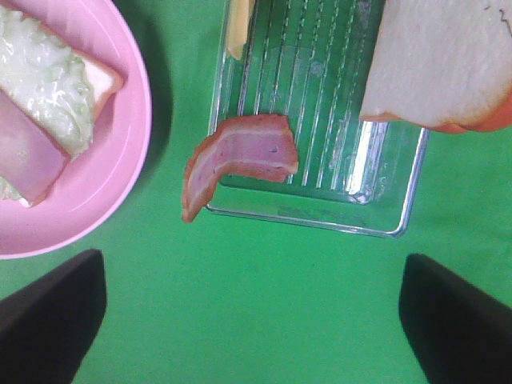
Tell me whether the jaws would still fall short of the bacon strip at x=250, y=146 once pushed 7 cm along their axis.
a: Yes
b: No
a

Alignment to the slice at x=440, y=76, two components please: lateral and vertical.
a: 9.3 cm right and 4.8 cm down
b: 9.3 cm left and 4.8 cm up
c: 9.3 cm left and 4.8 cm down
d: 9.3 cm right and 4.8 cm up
d

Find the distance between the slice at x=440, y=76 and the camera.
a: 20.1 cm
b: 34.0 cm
a

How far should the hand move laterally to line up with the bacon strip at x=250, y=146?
0.1 cm left.

